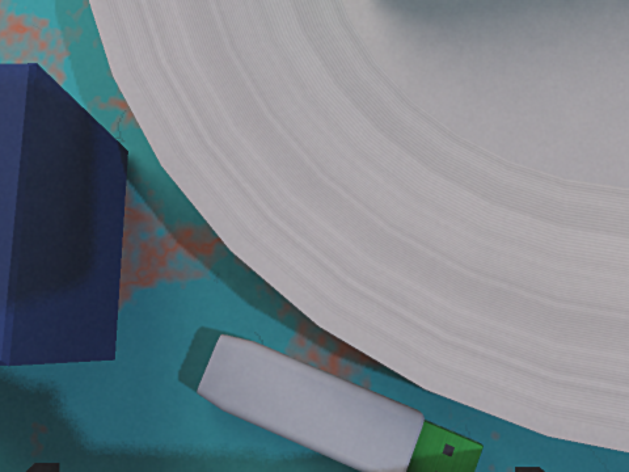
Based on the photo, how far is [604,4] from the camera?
0.448 feet

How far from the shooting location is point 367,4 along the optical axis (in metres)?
0.138

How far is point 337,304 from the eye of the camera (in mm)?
108

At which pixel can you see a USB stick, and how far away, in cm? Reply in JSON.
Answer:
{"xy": [329, 412], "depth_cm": 11.7}

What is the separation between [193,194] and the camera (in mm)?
111

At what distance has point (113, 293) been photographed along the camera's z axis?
0.128 m

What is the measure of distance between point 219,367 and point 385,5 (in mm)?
85

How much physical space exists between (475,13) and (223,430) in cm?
10.3

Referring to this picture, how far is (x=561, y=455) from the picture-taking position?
0.125 m

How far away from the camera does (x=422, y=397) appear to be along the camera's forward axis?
12.7 centimetres

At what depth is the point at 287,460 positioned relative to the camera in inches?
4.96

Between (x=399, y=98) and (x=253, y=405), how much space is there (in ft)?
0.227

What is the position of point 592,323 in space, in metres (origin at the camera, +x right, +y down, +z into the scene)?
(0.049, 0.015, 0.114)

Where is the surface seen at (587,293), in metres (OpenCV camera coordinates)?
(0.049, 0.010, 0.117)
